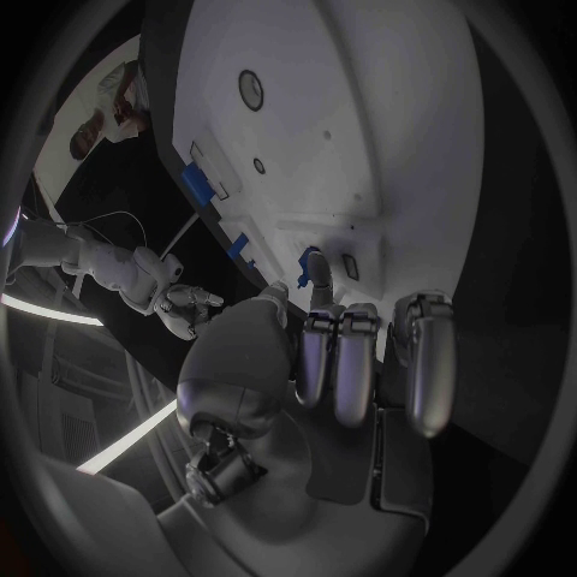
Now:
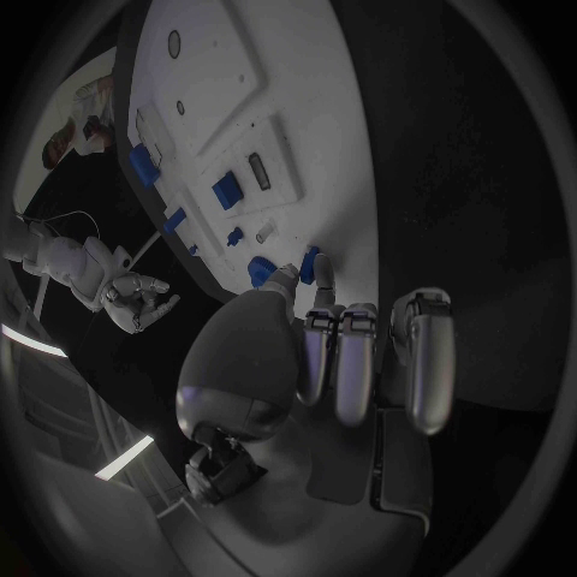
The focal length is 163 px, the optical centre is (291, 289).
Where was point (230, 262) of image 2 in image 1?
[289, 282]
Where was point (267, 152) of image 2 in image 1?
[363, 261]
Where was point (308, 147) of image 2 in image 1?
[400, 269]
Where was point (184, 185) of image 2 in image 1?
[248, 215]
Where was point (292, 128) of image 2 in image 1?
[391, 250]
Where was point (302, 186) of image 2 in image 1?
[384, 285]
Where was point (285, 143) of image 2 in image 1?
[380, 257]
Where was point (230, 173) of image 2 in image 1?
[316, 250]
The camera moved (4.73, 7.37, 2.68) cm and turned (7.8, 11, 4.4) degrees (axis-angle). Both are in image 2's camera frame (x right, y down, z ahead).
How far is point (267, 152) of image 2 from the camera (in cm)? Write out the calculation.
Same point in image 1: (363, 261)
Lens distortion: too large to triangulate
Depth ~ 9.9 cm
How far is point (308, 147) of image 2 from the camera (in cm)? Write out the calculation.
Same point in image 1: (400, 269)
Lens distortion: too large to triangulate
Depth ~ 9.3 cm
